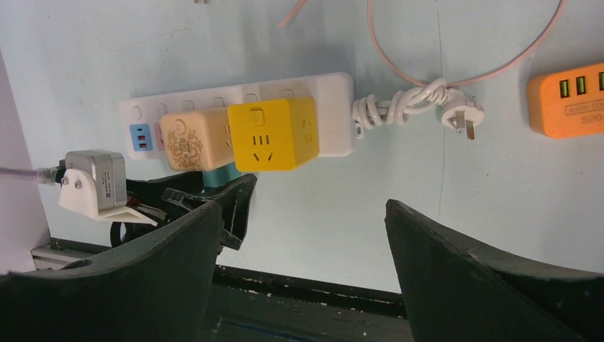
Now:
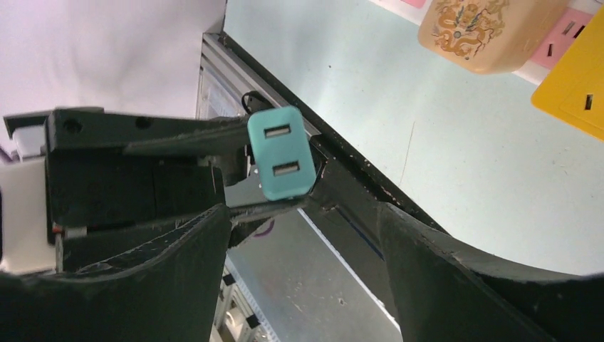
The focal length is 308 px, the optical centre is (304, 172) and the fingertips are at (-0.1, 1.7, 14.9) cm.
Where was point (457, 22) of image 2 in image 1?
[181, 150]
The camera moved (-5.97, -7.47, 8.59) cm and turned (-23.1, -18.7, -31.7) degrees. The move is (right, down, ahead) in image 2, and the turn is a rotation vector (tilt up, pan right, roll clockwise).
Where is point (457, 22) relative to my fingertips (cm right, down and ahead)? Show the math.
In image 1: (181, 150)
Lens distortion: small
With the camera's turn undone = (181, 150) rotated by (23.1, 18.7, 31.7) degrees = (342, -17)
Parallax in x = 342 − 457 = -115 px
Pixels from centre = 342 − 304 = 38 px
Depth = (focal length × move right − pixels from centre × move ahead) ÷ parallax = (308 × (-5.97) − 38 × 8.59) ÷ (-115) = (-1838.76 − 326.42) ÷ (-115) = -2165.18 ÷ (-115) = 18.8 cm
Right of the camera = (x − centre x) × depth ÷ focal length = (457 − 304) × 18.8 ÷ 308 = 9.3 cm
Down from the camera = (y − centre y) × depth ÷ focal length = (22 − 172) × 18.8 ÷ 308 = -9.2 cm
From the fingertips = (right, down, depth) − fingertips = (9.3, -9.2, 18.8) − (-0.1, 1.7, 14.9) = (9.4, -10.9, 3.9) cm
Would closing now pinch that exact spot? no
